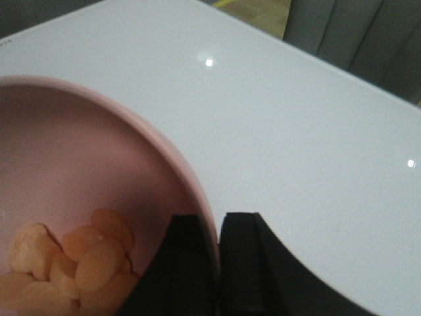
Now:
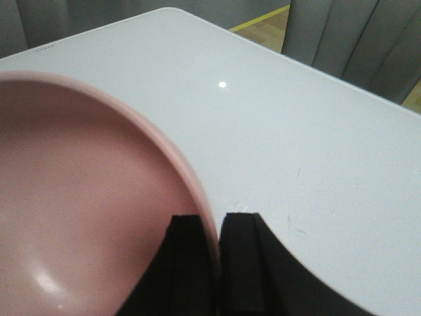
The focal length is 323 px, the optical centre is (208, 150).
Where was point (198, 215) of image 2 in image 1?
on the gripper
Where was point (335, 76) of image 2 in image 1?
[341, 65]
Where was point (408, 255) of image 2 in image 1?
out of view
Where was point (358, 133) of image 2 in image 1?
[395, 159]
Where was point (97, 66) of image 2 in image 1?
[66, 67]
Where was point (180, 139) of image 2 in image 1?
hidden
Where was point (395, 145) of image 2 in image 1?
out of view
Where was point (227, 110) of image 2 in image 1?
[234, 129]
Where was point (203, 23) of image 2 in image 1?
[197, 7]
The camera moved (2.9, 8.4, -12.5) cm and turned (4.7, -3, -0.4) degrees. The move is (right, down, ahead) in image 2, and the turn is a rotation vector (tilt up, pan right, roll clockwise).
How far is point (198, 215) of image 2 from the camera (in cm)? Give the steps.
Match in image 1: it moves with the camera, so can't triangulate
Estimated depth ≈ 10.8 cm
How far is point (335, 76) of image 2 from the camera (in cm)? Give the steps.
Match in image 1: (341, 65)
Lens distortion: small
Corrected for the turn = (341, 65) rotated by (-4.7, 3, 0.4) degrees = (359, 92)
Disparity in x = 359 − 335 = 24 px
Pixels from centre = 359 − 208 = 151 px
Depth = (focal length × move right − pixels from centre × move ahead) ÷ disparity = (323 × 2.9 − 151 × (-12.5)) ÷ 24 = (936.7 − (-1887.5)) ÷ 24 = 2824.2 ÷ 24 = 117.7 cm
